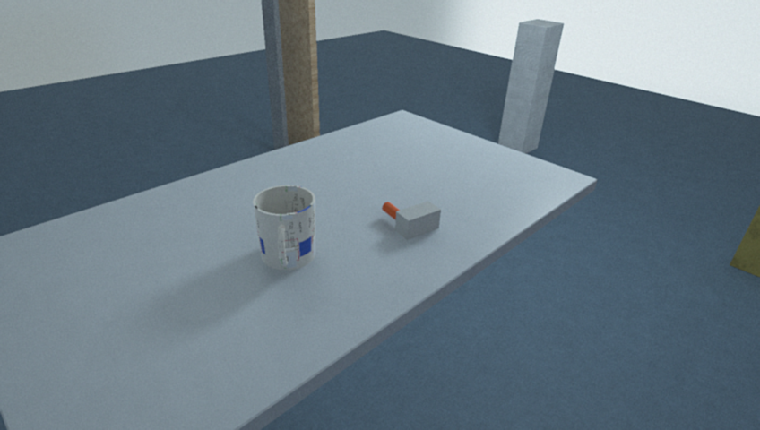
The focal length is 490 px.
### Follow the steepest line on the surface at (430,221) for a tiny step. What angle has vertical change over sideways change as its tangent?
90°

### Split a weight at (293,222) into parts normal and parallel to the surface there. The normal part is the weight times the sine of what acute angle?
1°

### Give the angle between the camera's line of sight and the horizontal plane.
31°

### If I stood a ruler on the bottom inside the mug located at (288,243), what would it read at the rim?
0.10 m

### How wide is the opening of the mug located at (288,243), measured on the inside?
0.09 m

